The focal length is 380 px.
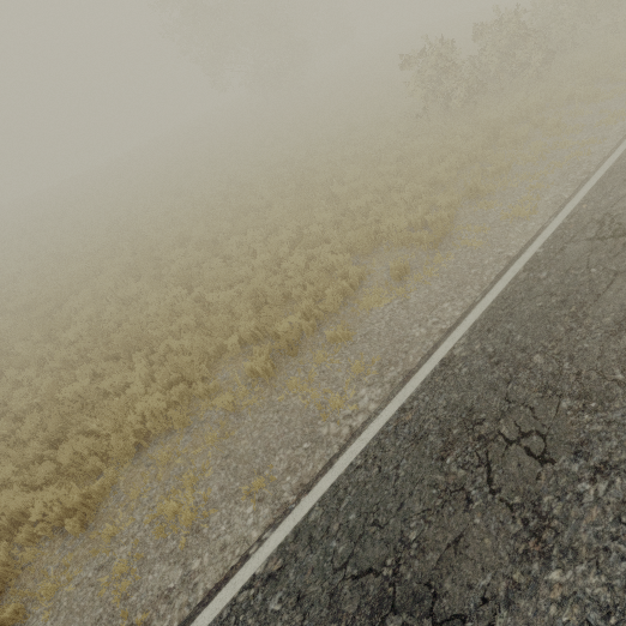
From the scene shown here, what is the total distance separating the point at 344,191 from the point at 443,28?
114ft

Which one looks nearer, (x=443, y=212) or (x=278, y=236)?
(x=443, y=212)

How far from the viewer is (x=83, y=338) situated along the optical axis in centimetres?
1084

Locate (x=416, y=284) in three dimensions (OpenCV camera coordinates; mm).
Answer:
(2053, -572, 7443)

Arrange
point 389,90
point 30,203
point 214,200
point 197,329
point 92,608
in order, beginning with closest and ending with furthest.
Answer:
point 92,608 < point 197,329 < point 214,200 < point 389,90 < point 30,203

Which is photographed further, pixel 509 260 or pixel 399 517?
pixel 509 260

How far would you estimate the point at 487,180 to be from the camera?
9663mm

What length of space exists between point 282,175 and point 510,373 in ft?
43.1

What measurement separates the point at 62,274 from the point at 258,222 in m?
8.71

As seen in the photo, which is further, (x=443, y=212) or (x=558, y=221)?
(x=443, y=212)

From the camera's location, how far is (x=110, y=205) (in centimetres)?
2299

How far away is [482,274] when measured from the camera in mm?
6950

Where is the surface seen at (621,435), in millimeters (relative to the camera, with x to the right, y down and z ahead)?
(3209, 1265, 3908)

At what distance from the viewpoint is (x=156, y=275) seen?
12.6 metres

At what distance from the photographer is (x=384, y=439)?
4994mm

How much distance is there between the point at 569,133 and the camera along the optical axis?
395 inches

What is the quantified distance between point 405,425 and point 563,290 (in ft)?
10.7

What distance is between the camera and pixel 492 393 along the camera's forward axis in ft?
15.9

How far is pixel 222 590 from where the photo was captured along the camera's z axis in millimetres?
4378

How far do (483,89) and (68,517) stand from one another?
17574mm

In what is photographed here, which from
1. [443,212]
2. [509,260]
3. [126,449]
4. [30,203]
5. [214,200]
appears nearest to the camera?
[126,449]

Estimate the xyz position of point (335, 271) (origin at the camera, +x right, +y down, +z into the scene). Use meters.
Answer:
(0.51, -0.93, 8.40)
